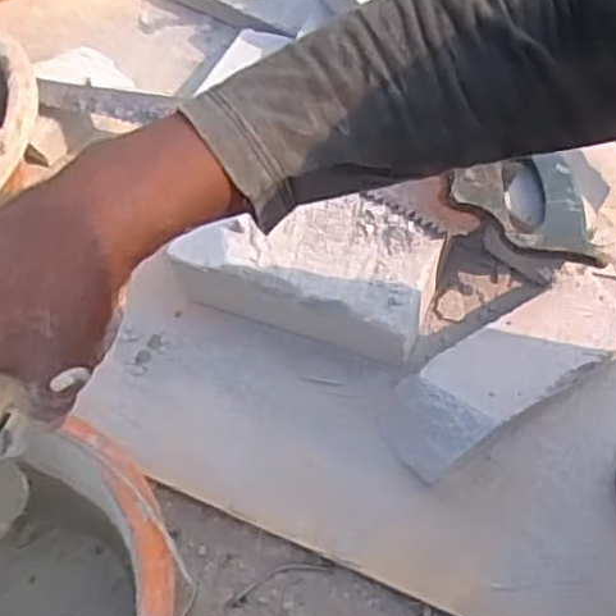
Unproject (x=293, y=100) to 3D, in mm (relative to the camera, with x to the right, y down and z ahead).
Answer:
(-4, -83, 313)

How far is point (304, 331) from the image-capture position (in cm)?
66.7

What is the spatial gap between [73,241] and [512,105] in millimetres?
183

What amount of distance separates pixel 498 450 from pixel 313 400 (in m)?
0.15

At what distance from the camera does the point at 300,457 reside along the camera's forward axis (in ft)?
2.05

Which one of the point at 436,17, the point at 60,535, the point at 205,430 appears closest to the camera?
the point at 436,17

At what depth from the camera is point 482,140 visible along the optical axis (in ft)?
1.11

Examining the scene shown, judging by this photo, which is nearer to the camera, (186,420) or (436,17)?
(436,17)

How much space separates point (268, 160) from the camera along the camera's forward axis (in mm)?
313

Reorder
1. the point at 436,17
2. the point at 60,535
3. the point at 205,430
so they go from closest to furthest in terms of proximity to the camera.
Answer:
the point at 436,17 → the point at 60,535 → the point at 205,430

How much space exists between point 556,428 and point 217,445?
0.881ft

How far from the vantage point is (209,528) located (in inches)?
24.12

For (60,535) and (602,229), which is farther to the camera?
(602,229)

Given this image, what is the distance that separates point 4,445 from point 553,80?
30.6cm

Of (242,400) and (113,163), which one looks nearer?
(113,163)

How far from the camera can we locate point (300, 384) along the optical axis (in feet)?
2.14

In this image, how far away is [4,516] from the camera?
471mm

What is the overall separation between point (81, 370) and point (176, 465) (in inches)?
12.05

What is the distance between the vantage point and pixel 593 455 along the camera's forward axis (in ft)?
1.95

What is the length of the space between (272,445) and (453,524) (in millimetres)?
154

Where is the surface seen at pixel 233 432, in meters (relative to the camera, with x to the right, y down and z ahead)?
(-0.053, 0.097, 0.644)

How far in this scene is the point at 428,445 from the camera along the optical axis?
1.957ft

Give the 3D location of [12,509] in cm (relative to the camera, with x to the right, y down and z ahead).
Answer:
(-15.6, 10.8, 47.1)
